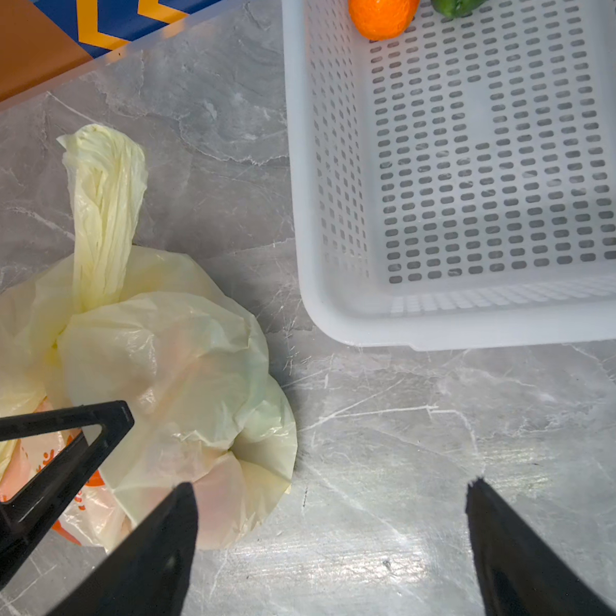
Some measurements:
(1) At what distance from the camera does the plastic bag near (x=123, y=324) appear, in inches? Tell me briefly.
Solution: Close to 9.0 in.
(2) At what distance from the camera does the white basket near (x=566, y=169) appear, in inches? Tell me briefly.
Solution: Close to 10.6 in.
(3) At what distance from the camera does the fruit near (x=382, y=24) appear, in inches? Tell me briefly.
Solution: Close to 11.5 in.
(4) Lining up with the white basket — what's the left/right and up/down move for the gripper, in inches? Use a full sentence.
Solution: The move is 7.2 in to the right and 2.0 in up.
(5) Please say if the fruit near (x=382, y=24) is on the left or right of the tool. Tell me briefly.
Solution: My answer: right.
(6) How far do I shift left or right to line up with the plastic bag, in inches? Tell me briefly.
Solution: That's 5.3 in to the left.
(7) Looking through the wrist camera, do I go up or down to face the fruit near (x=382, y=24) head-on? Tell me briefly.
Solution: Shift up, then it points at the fruit near (x=382, y=24).
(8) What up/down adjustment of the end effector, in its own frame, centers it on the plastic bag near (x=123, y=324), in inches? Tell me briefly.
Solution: Move 1.1 in down.
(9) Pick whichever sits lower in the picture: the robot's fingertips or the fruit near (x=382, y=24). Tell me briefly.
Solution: In the picture, the robot's fingertips appear lower than the fruit near (x=382, y=24).
